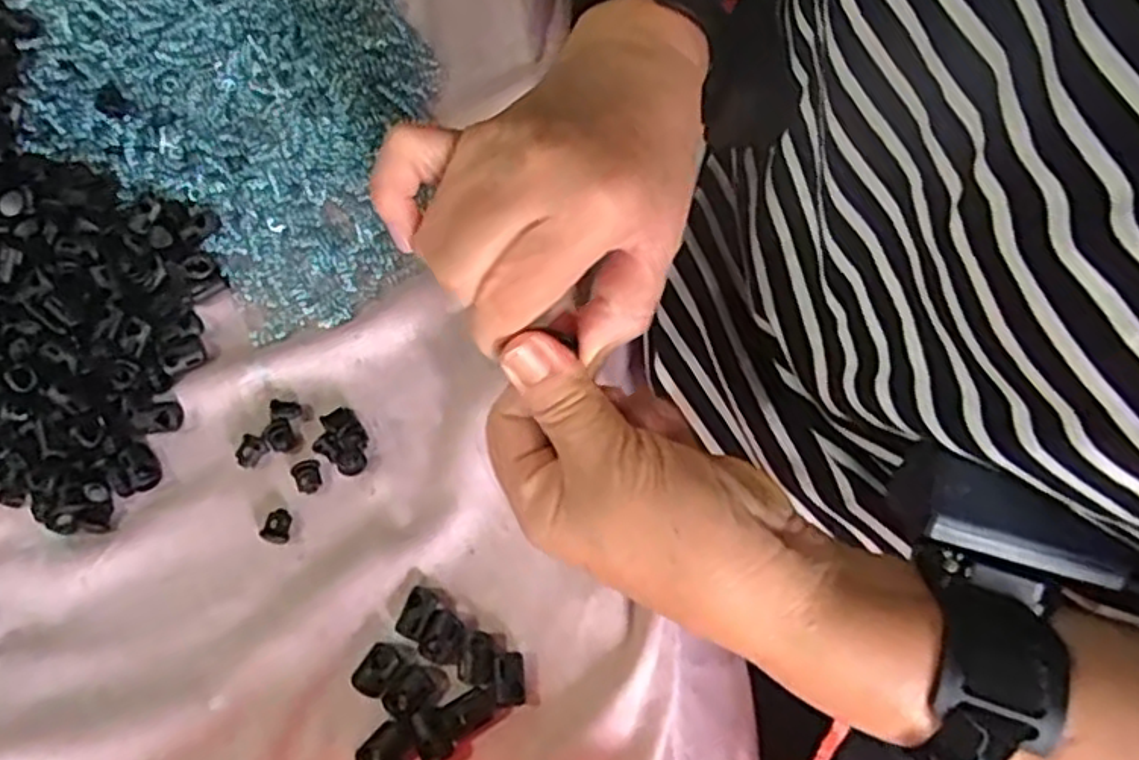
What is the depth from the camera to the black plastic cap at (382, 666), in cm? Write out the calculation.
Edges: (357, 690), (403, 644)
Physical size parallel to the image plane ~ 2.6 cm
Apparent size = sqrt((403 - 357)**2 + (690 - 644)**2) = 65 px
Focal length ~ 850 px
Distance from the camera = focal length * physical size / apparent size = 850 * 2.6 / 65 = 34.0 cm
